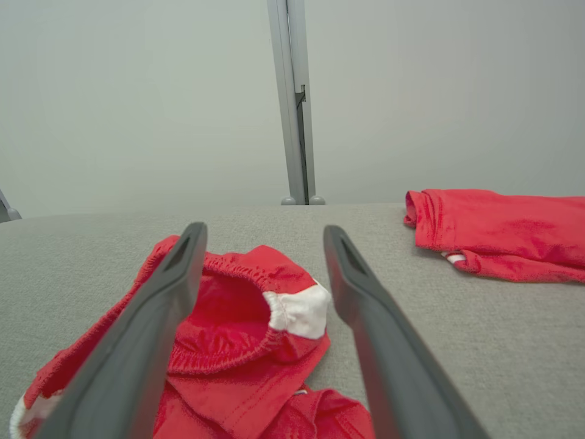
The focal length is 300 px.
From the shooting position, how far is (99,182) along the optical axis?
82.9cm

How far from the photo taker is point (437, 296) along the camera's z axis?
0.855 feet

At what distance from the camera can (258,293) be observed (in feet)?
0.602

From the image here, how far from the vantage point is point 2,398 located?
201mm

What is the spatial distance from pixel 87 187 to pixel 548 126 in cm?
115.0

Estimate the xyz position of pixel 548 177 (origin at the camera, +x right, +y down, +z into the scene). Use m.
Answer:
(0.541, -0.089, 0.659)

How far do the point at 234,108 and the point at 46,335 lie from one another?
56.6cm

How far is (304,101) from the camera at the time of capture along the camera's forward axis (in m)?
0.666

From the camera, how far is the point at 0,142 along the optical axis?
0.811 meters

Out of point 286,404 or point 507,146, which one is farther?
point 507,146

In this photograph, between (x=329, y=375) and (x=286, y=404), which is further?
(x=329, y=375)

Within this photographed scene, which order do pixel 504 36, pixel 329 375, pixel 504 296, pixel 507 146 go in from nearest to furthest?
pixel 329 375, pixel 504 296, pixel 504 36, pixel 507 146

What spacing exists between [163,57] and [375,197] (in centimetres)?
58.7

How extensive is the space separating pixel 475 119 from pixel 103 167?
36.30 inches

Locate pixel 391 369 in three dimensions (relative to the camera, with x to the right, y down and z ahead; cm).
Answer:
(2.0, 3.1, 6.3)

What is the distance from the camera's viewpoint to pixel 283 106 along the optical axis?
26.02 inches

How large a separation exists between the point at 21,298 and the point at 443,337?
1.355ft

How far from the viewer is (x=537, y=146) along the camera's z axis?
63.2 centimetres

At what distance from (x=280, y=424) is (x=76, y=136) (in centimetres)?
91.1

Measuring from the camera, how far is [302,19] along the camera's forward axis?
577mm

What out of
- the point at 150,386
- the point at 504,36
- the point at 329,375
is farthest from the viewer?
the point at 504,36

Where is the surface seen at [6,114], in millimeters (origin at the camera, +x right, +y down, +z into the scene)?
(-814, -300, 761)

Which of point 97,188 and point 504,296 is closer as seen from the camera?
point 504,296
